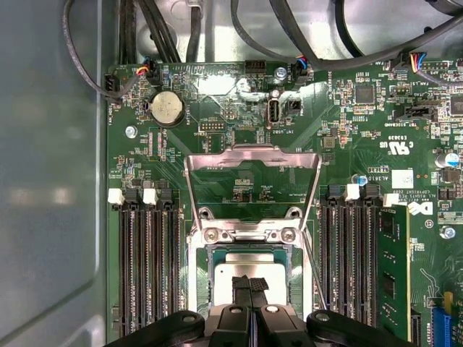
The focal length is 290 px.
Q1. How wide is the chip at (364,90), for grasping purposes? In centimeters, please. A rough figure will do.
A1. 1 cm

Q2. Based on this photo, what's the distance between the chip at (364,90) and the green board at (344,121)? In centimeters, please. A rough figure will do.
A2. 2 cm

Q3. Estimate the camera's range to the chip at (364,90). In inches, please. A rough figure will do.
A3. 7 in

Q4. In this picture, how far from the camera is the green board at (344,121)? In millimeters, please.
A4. 177 mm

